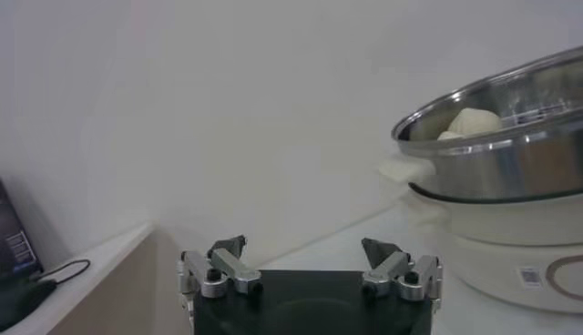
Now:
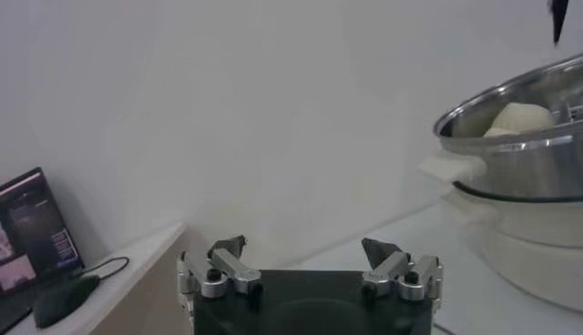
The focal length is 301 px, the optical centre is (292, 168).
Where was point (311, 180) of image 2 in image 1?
[280, 181]
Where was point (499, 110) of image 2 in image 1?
[455, 115]
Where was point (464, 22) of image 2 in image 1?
[426, 30]
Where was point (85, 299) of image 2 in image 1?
[38, 304]
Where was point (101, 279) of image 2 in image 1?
[58, 283]
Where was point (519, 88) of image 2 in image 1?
[472, 95]
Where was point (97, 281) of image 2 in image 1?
[53, 285]
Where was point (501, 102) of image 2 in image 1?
[456, 108]
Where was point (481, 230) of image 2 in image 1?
[436, 230]
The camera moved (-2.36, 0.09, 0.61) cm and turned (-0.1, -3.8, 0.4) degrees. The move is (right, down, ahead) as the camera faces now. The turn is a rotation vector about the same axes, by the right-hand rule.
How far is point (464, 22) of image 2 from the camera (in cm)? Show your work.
Match in image 1: (426, 30)
Lens distortion: small
Corrected for the turn = (426, 30) rotated by (0.1, 3.8, -0.4) degrees = (450, 24)
Shift in x = 450 - 464 = -14 px
Pixels from centre = 450 - 292 = 158 px
Depth = (focal length × move right - pixels from centre × move ahead) / shift = (301 × (-2.36) - 158 × 0.61) / (-14) = (-710.36 - 96.38) / (-14) = -806.74 / (-14) = 57.6 cm
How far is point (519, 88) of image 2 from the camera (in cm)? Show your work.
Match in image 1: (472, 95)
Lens distortion: small
Corrected for the turn = (472, 95) rotated by (0.1, 3.8, -0.4) degrees = (500, 90)
Shift in x = 500 - 519 = -19 px
Pixels from centre = 500 - 292 = 208 px
Depth = (focal length × move right - pixels from centre × move ahead) / shift = (301 × (-2.36) - 208 × 0.61) / (-19) = (-710.36 - 126.88) / (-19) = -837.24 / (-19) = 44.1 cm
